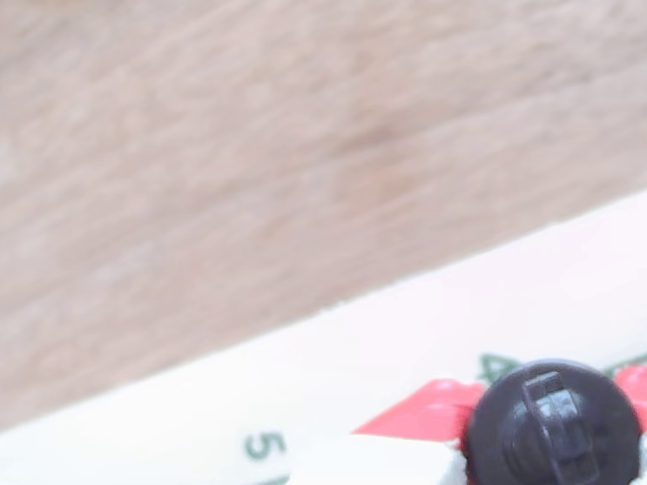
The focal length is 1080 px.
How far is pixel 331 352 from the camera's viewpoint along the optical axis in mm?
164

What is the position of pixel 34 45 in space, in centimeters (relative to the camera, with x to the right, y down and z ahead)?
(-6.0, -3.9, 20.6)

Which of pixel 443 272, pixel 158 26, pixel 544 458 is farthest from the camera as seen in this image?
pixel 158 26

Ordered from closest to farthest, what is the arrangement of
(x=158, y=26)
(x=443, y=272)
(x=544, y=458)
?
(x=544, y=458) → (x=443, y=272) → (x=158, y=26)

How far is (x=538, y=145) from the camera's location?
0.163 metres

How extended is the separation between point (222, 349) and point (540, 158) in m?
0.059

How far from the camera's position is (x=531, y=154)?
163 millimetres

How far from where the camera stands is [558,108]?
16.4 centimetres

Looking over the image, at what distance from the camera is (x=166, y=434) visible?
16.9cm

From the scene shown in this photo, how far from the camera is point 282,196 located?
0.176 metres

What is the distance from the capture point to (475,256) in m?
0.161

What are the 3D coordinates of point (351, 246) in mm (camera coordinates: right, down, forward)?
(4, 1, 169)

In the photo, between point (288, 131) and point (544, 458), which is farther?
point (288, 131)

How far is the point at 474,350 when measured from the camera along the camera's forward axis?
0.513ft

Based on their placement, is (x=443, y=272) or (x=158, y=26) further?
(x=158, y=26)

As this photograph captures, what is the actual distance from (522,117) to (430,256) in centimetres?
2.6

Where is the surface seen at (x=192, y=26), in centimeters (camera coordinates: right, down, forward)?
(-2.5, -3.9, 19.3)

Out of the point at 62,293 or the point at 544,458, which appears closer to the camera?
the point at 544,458

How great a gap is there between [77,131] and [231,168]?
0.035 metres

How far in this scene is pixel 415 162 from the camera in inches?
6.66

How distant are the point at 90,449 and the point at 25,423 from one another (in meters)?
0.015

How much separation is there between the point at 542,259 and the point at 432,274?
0.017 m
